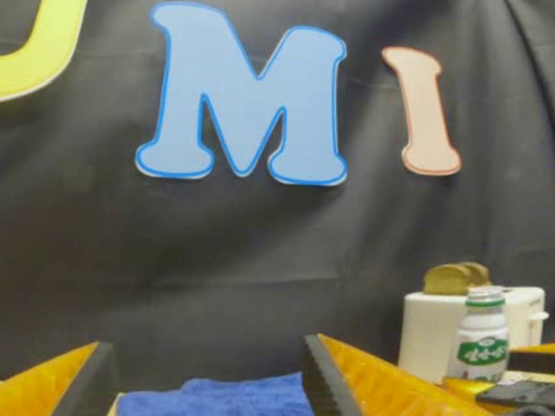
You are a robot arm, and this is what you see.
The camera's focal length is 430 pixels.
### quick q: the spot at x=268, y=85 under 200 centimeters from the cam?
yes

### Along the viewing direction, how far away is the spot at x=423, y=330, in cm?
62.2

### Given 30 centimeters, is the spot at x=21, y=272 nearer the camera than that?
no

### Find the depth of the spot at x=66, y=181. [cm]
53.5

